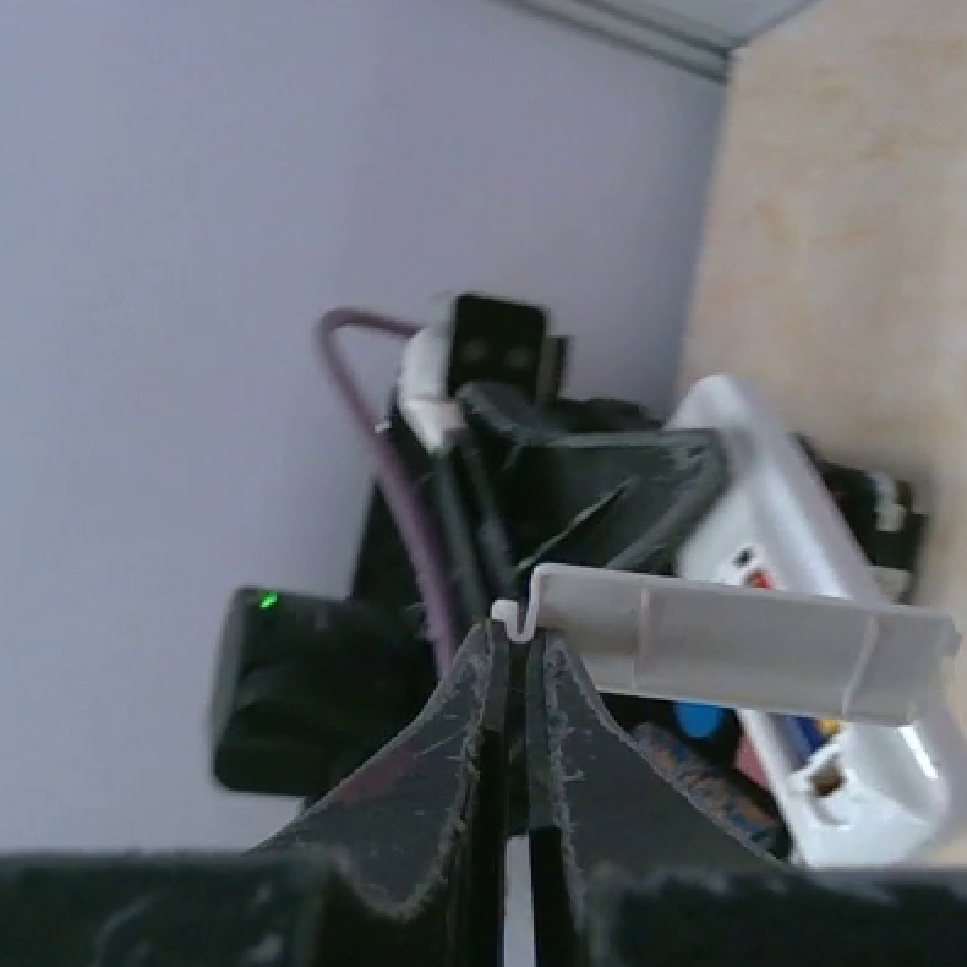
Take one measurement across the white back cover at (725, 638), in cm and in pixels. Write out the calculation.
Physical size ≈ 1.7 cm
Edge pixels: (718, 705), (731, 585)
Size in pixels = √((731 - 718)² + (705 - 585)²) = 121 px
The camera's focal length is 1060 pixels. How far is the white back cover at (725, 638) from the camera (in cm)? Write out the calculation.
Depth = focal length × physical size / size in pixels = 1060 × 1.7 / 121 = 14.9 cm
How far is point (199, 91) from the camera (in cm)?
74.4
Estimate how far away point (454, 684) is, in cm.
11.8
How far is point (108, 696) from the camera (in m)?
0.74
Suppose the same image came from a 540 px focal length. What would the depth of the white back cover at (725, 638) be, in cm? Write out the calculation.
Depth = focal length × physical size / size in pixels = 540 × 1.7 / 121 = 7.6 cm
